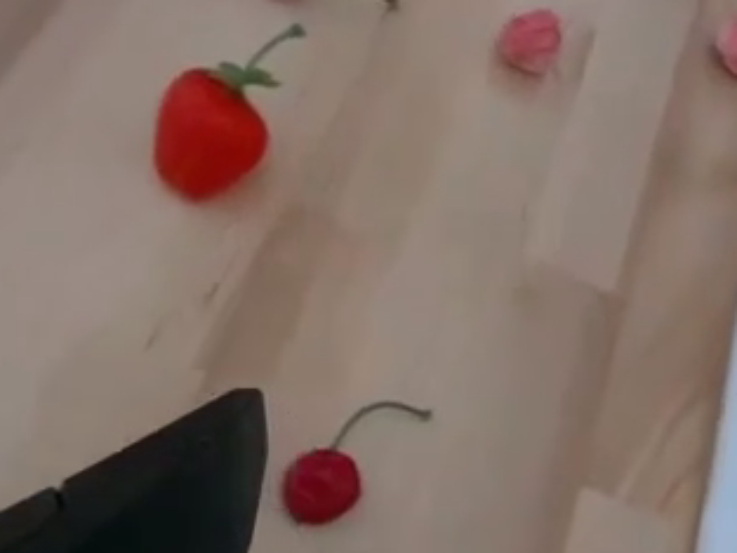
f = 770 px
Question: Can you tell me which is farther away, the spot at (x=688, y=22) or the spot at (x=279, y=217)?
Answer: I think the spot at (x=688, y=22).

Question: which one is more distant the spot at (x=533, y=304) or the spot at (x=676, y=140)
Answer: The spot at (x=676, y=140), by depth.

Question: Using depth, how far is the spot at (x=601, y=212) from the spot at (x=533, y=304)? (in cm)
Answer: roughly 5.7 centimeters

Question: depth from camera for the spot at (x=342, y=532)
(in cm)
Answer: Looks like 25.2 centimeters.

